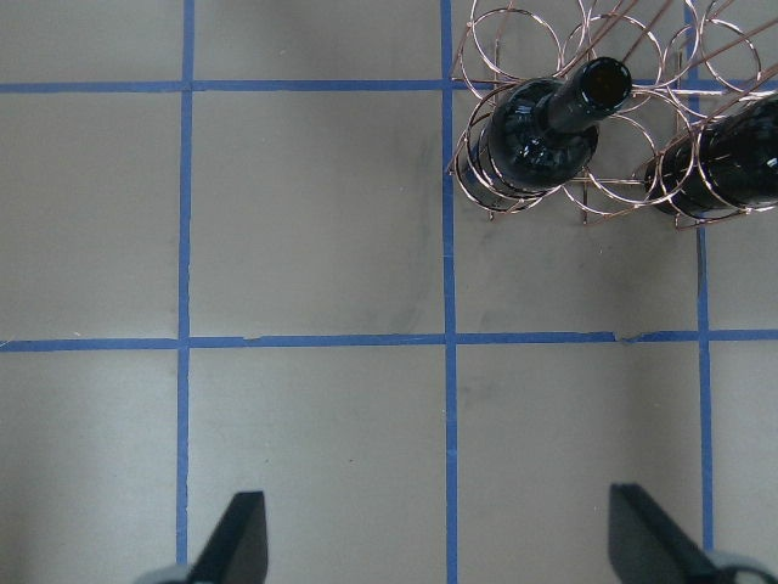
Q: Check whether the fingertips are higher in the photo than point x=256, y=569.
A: yes
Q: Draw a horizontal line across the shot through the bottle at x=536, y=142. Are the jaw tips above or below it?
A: below
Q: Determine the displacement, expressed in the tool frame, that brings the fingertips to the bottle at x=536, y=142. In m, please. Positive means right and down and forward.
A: +0.077, -0.132, +0.199
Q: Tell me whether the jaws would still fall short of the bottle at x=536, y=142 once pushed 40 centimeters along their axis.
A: no
